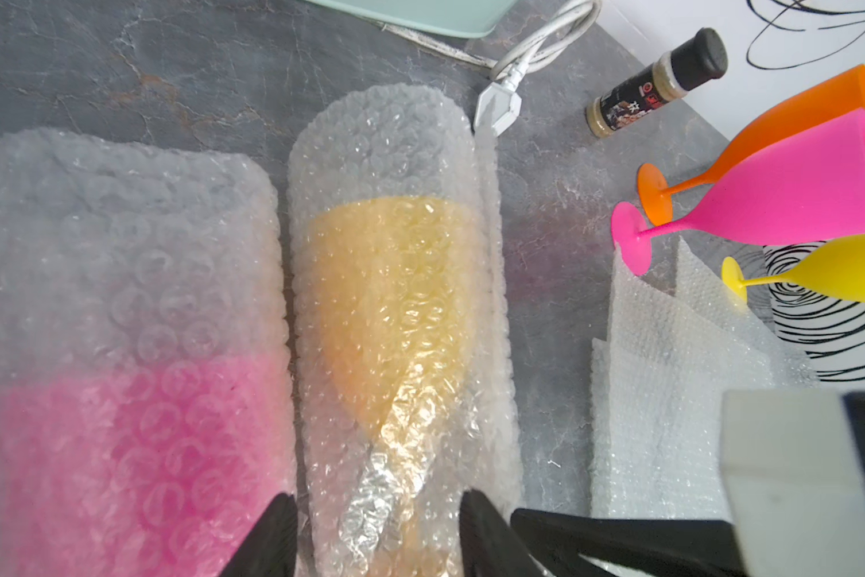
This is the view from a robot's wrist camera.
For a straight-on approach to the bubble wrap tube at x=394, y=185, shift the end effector 0.01 meters right and 0.05 meters up.
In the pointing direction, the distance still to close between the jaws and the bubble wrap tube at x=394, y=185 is 0.10 meters.
